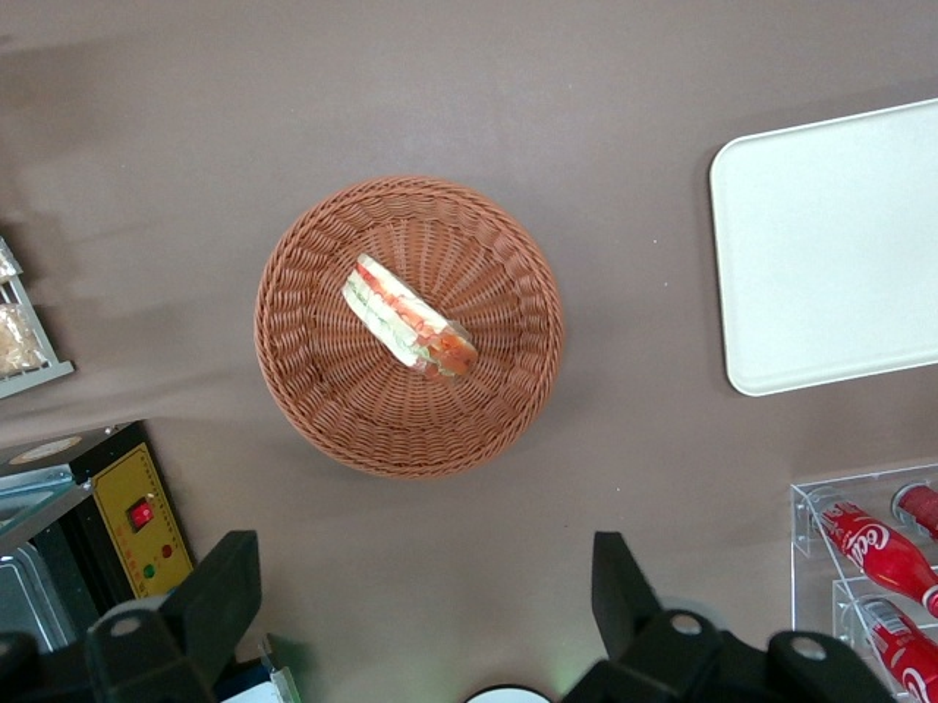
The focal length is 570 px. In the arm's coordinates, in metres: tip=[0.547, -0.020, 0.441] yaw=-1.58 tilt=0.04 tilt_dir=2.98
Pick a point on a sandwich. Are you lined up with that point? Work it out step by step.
Sandwich: pixel (409, 317)
Going straight down, the gripper lands at: (458, 340)
Gap right in the picture ≈ -0.041 m
Gap up in the picture ≈ 0.021 m
Picture right, in the arm's axes = (cos(yaw), sin(yaw)) = (cos(-1.58), sin(-1.58)) = (-0.009, -1.000)
Picture up, in the arm's axes = (-sin(yaw), cos(yaw)) = (1.000, -0.009)
Move = gap right · picture right + gap up · picture up = -0.041 · (-0.009, -1.000) + 0.021 · (1.000, -0.009) = (0.021, 0.041) m
Goal = tip + move = (0.547, -0.020) + (0.021, 0.041) = (0.568, 0.021) m
Distance to move = √(0.021² + 0.041²) = 0.046 m
Lined up (within 0.02 m)? 0.046 ≥ 0.02, so no
